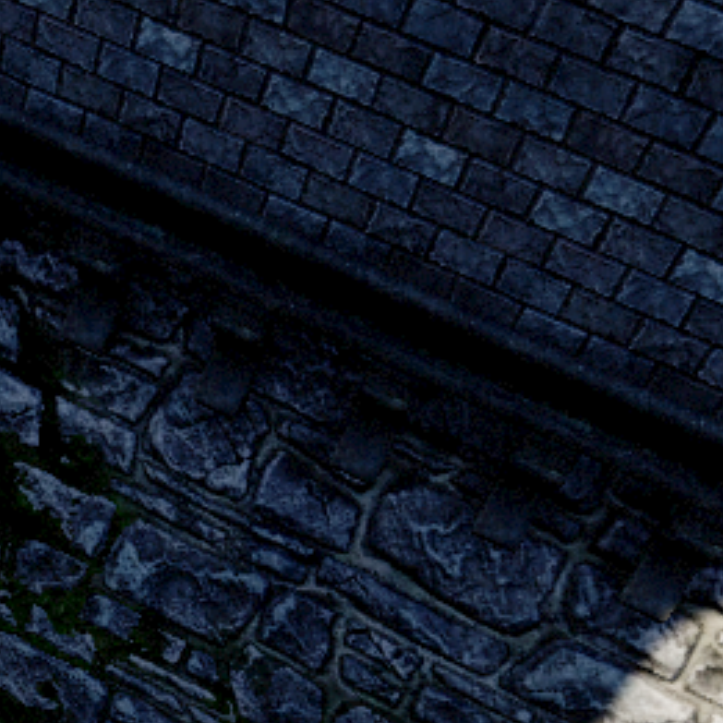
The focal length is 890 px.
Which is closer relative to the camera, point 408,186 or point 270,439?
point 408,186

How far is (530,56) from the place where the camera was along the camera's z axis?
457 cm

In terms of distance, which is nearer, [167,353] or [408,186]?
[408,186]

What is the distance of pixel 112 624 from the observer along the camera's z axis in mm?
6736

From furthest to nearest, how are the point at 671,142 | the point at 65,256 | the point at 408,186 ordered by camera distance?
the point at 65,256
the point at 408,186
the point at 671,142

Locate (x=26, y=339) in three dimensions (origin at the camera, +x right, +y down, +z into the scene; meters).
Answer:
(-2.39, -0.13, 6.18)

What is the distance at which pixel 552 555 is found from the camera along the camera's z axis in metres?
5.77

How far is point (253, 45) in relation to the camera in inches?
190

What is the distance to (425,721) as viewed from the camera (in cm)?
634

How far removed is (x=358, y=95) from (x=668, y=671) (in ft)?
13.4

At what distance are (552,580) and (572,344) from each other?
178 cm

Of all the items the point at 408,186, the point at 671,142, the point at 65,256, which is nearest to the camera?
the point at 671,142

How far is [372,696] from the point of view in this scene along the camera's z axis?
6377 millimetres

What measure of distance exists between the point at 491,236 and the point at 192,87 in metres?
1.77

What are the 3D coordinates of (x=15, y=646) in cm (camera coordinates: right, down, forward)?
(-297, 245, 704)

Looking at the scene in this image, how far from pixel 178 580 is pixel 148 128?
3.25 metres

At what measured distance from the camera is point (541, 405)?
5.13m

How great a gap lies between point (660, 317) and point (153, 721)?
5.06 m

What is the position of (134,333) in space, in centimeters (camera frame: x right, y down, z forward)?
(-156, -15, 598)

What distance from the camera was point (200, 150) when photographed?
503 centimetres

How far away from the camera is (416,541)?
595 centimetres

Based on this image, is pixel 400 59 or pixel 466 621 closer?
pixel 400 59

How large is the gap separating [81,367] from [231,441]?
119 cm
